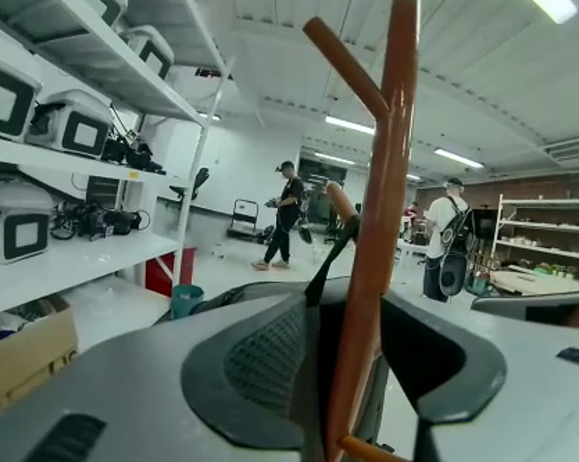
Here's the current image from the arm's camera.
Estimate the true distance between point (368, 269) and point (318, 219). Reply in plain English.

I get 5.22 metres.

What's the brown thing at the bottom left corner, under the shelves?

A cardboard box

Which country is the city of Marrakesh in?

Marrakesh is in Morocco.

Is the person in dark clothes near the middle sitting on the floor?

No, they're upright.

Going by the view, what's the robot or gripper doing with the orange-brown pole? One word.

Gripping

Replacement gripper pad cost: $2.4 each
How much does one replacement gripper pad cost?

One replacement gripper pad costs $2.4.

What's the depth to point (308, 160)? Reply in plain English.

Roughly 4.99 metres from the viewpoint.

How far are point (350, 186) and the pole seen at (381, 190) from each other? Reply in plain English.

Just about 5.19 metres.

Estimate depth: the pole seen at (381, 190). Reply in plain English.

That's 0.13 metres.

